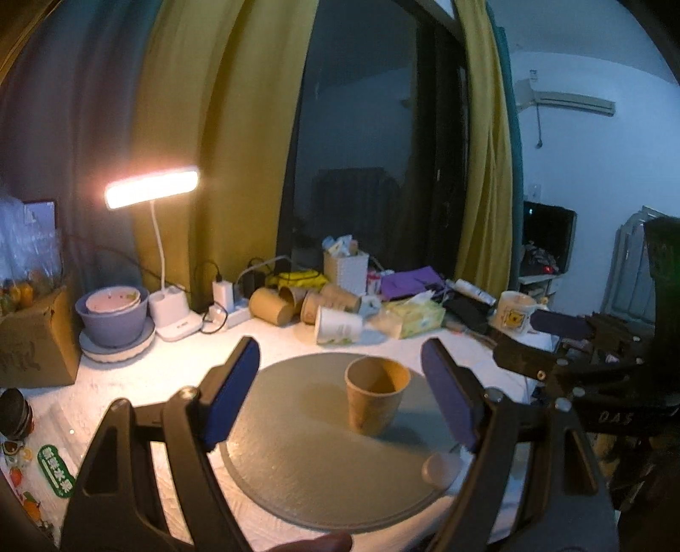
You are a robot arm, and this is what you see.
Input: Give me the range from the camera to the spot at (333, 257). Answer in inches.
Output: 26.1
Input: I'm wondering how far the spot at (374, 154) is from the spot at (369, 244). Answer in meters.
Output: 0.361
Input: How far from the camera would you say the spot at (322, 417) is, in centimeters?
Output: 30.0
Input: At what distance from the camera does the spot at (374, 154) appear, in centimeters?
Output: 92.3
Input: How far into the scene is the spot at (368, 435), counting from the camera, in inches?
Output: 10.5
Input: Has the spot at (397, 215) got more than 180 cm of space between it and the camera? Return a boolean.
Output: false
